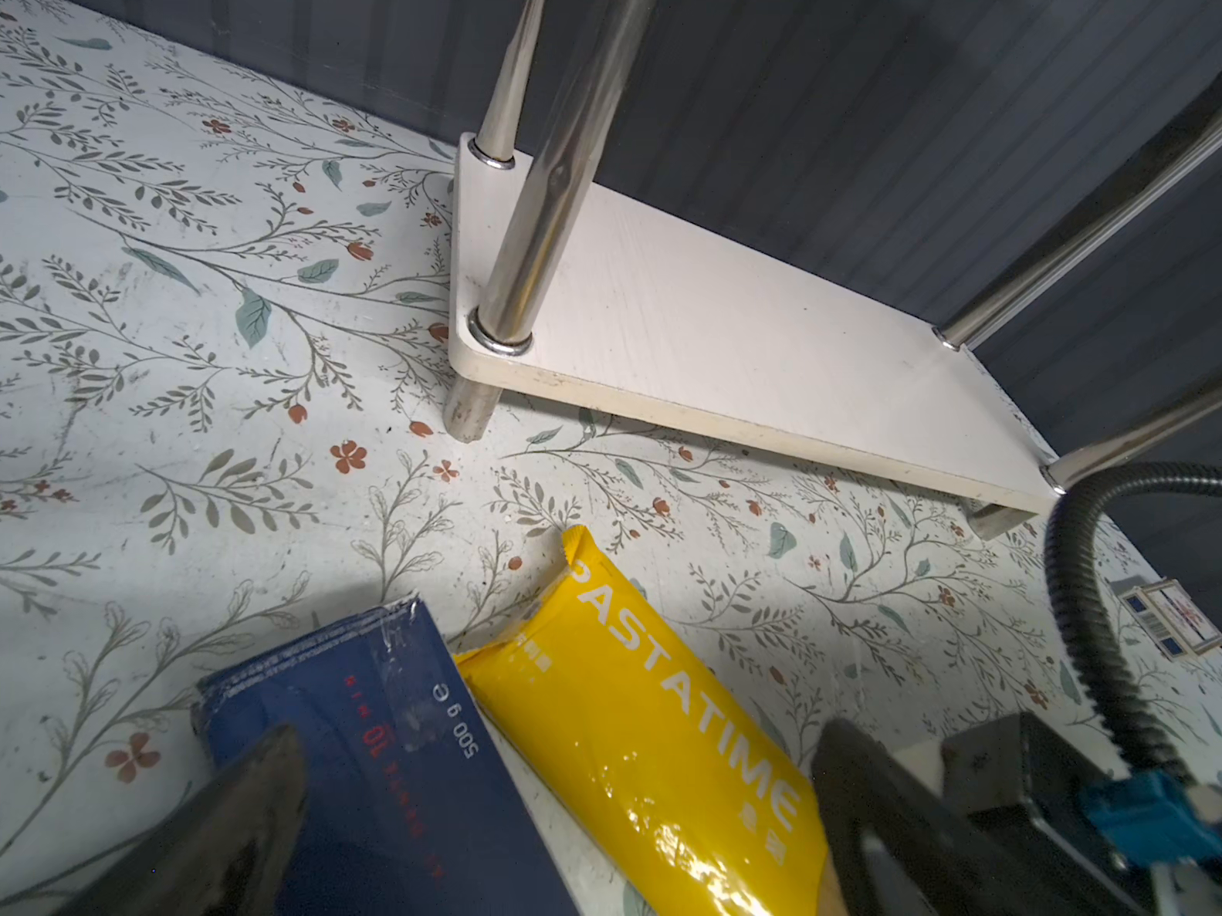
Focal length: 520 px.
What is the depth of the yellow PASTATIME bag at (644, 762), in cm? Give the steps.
Real size ≈ 7.7 cm
Endpoints: (579, 820), (726, 691)
Apparent size = sqrt((726 - 579)^2 + (820 - 691)^2) = 196 px
Depth = focal length * real size / apparent size = 520 * 7.7 / 196 = 20.4 cm
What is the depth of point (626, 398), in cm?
25.3
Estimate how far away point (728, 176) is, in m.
0.573
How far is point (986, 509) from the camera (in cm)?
44.2
